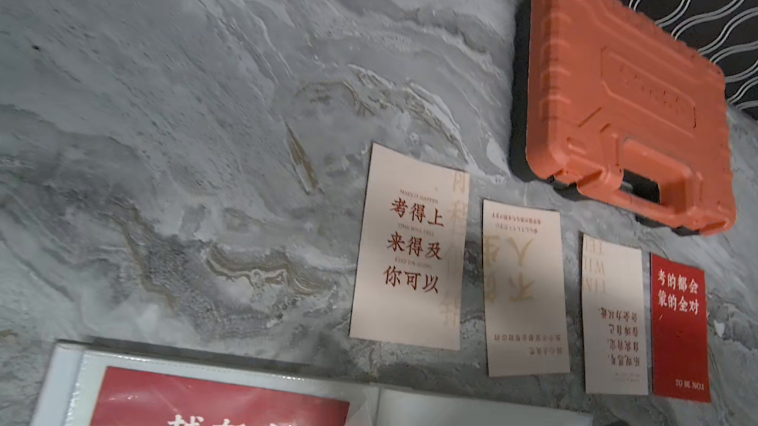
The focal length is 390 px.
Length of the cream card @ (416, 198) (longest side)?
(1) 27.6 cm (2) 14.2 cm
2
Pick the nearer of the red card @ (679, 306) and the cream card @ (416, 198).
(1) the cream card (2) the red card
1
need distance the cream card @ (416, 198) to the red card @ (679, 306)
(1) 66.6 cm (2) 18.1 cm (3) 34.7 cm
3
